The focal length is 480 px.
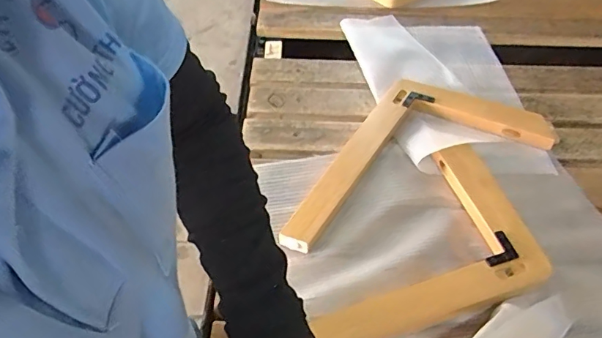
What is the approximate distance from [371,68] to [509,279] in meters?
0.546

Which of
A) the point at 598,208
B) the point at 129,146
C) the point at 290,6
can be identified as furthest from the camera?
the point at 290,6

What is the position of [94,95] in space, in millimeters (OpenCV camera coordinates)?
(-90, -32, 210)

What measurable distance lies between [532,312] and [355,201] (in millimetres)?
298

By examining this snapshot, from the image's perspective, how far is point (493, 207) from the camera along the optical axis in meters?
0.733

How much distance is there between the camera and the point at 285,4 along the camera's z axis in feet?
4.137

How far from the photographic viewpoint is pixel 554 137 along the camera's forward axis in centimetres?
86.8

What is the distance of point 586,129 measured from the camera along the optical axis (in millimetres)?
905

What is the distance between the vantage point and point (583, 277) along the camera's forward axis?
0.678m

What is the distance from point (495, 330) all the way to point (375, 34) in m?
0.786

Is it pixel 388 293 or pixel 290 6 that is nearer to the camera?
pixel 388 293

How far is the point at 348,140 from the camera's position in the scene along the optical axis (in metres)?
0.883

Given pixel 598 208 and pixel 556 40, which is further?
pixel 556 40

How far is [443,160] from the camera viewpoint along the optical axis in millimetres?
816

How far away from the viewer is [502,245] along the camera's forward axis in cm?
69.9

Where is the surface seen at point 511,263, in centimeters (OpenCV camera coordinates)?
(29.5, 13.2, 67.0)

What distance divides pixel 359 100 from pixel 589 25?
69.1 cm

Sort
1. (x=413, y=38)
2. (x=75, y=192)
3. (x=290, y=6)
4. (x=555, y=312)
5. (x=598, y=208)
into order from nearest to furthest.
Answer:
(x=75, y=192)
(x=555, y=312)
(x=598, y=208)
(x=413, y=38)
(x=290, y=6)

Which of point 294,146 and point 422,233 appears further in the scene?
point 294,146

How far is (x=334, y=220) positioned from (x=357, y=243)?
0.198ft

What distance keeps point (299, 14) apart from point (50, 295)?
1.144 meters

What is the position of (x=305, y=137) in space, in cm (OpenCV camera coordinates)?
(0.9, -5.9, 89.4)

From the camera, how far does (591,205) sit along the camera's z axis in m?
0.787
